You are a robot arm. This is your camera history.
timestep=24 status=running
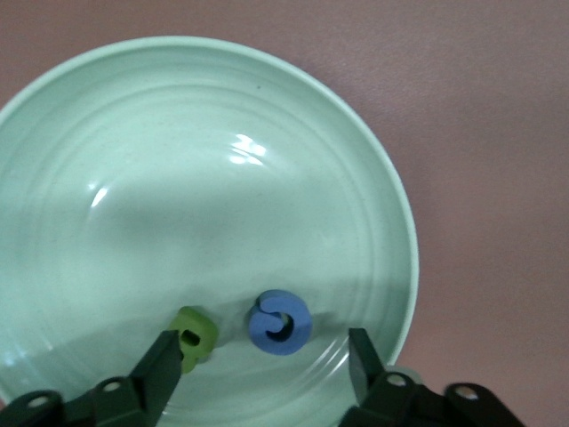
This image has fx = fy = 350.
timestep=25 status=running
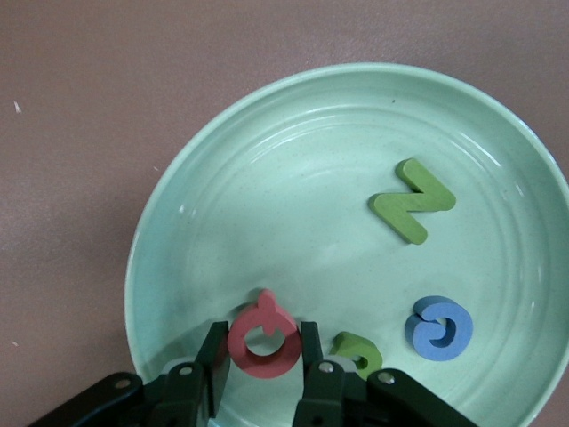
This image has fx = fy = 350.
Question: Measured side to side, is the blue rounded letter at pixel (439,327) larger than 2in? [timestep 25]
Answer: nope

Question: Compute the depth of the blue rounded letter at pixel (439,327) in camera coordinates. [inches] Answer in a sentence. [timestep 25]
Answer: The blue rounded letter at pixel (439,327) lies at roughly 6.6in from the camera.

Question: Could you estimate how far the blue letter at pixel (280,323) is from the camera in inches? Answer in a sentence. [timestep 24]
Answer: The blue letter at pixel (280,323) is at a depth of 6.6in.

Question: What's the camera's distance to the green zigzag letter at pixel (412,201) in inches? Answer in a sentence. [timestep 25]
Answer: The estimated depth of the green zigzag letter at pixel (412,201) from the camera is 6.2in.

